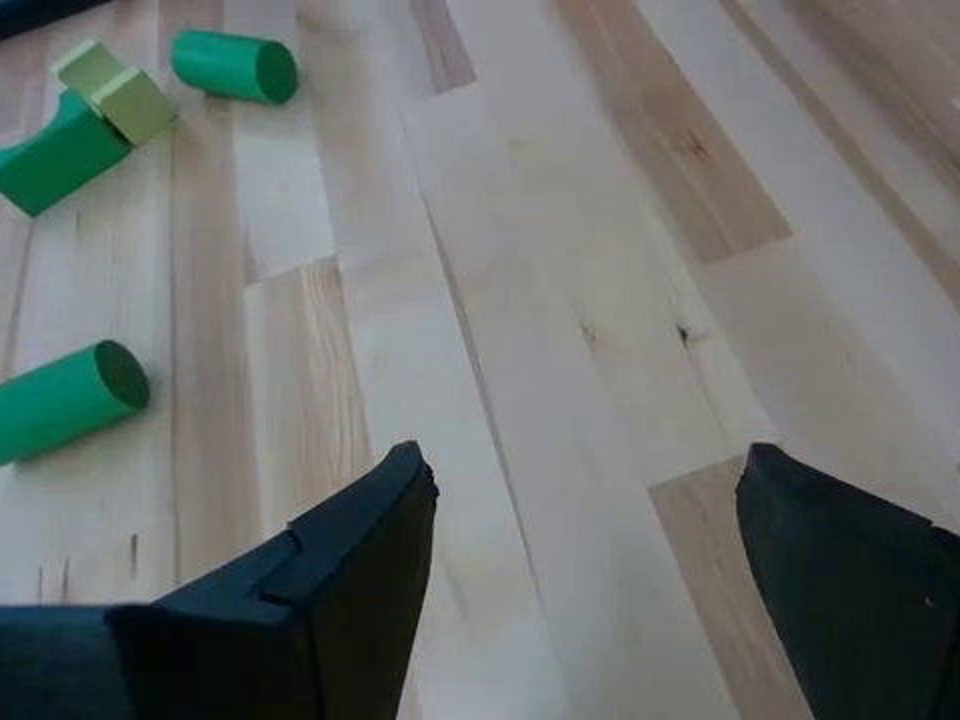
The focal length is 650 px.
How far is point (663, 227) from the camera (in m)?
0.260
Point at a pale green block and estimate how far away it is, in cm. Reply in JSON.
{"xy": [133, 103], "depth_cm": 33.6}
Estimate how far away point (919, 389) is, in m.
0.209
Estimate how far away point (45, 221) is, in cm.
33.3
